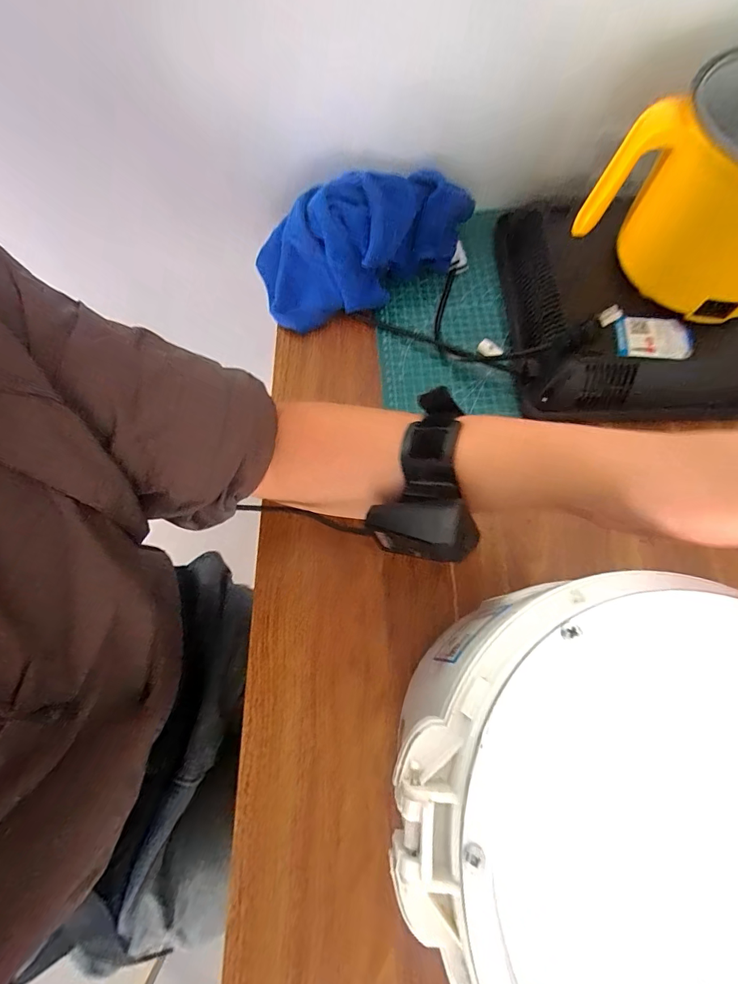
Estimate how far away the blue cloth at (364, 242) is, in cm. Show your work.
Endpoints: (263, 284), (470, 195)
Physical size ≈ 24.0 cm
Size in the image = √((470 − 263)² + (284 − 195)²) = 225 px
Focal length ≈ 410 px
Distance = focal length × physical size ÷ size in the image = 410 × 24.0 ÷ 225 = 43.7 cm
